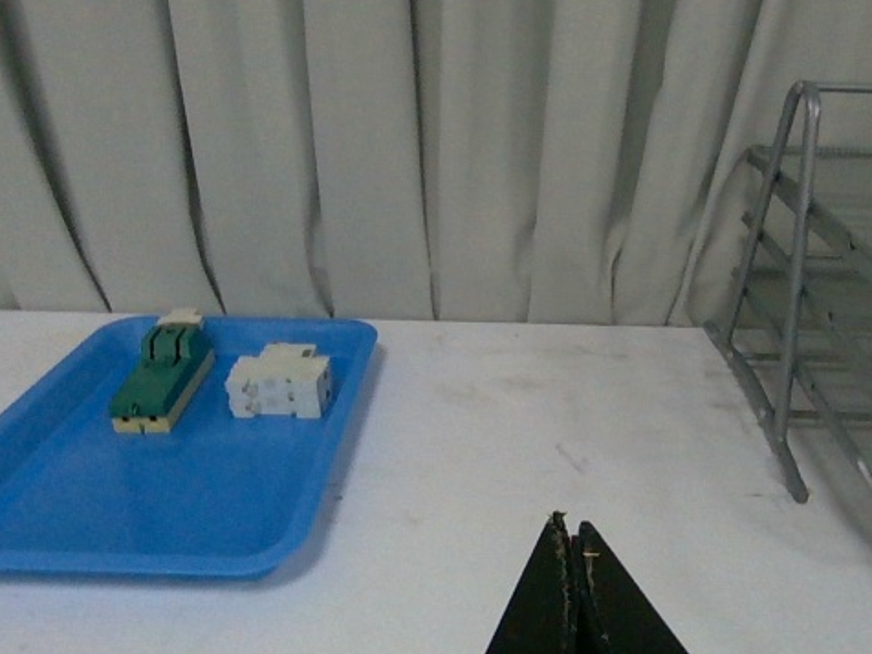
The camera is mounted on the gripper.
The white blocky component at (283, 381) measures 8.3 cm across.
